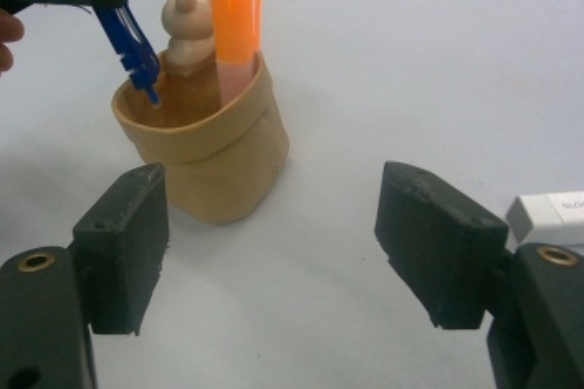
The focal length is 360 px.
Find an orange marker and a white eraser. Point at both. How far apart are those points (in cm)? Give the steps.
Orange marker: at (235, 35), depth ≈ 14.5 cm
White eraser: at (560, 217), depth ≈ 15.8 cm
Difference in the image plane ≈ 16.2 cm
Depth difference = 15.8 − 14.5 = 1.3 cm
Distance = √(difference in the image plane² + depth difference²) = √(16.2² + 1.3²) = 16.3 cm
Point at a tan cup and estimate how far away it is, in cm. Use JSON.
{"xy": [217, 168], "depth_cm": 17.1}
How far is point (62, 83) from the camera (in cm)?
33.8
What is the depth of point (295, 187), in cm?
21.7
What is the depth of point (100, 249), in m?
0.070
